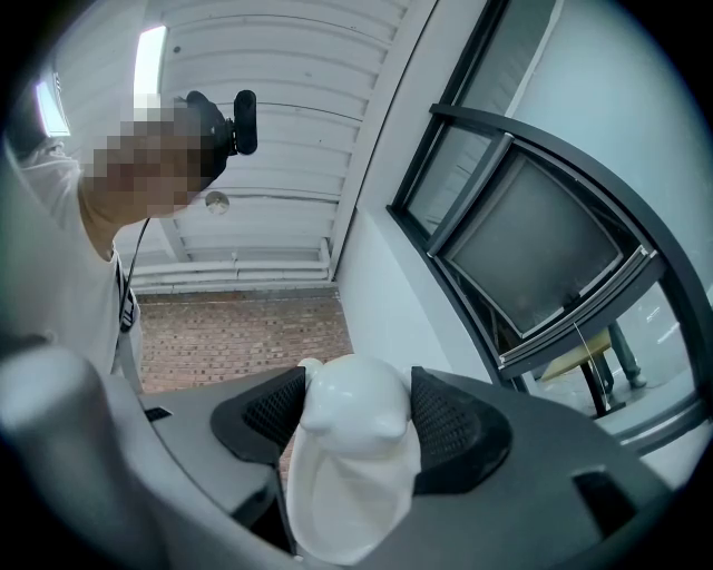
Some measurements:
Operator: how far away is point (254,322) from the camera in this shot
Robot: 64.1 in
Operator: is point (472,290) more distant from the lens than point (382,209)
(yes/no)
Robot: no
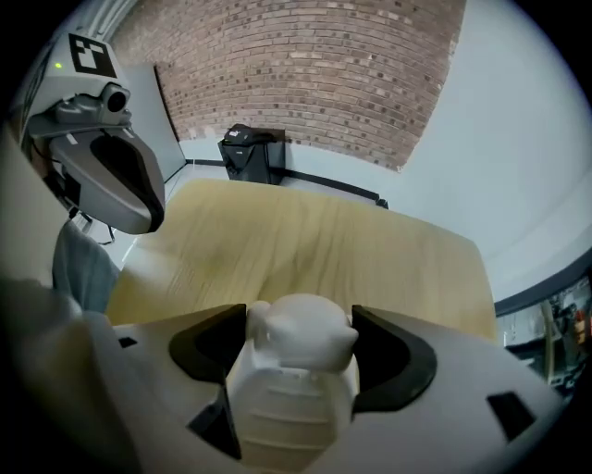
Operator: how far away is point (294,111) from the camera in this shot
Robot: 36.6 in
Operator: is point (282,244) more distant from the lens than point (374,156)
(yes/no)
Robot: no
